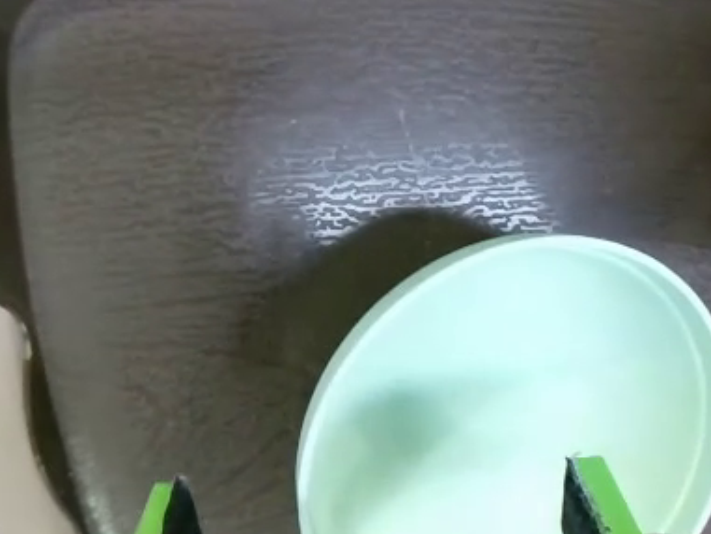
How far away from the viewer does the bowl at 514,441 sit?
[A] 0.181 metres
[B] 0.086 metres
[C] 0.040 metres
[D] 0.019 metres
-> A
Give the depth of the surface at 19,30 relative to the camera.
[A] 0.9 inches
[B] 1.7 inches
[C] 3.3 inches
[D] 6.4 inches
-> D
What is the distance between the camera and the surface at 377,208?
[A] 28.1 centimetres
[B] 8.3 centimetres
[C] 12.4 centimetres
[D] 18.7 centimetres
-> D
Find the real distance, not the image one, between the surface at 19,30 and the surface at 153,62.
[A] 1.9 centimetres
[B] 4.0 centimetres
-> B
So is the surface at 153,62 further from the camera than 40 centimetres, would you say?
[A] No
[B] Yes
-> A
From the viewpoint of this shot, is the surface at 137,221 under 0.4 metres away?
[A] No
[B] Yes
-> B
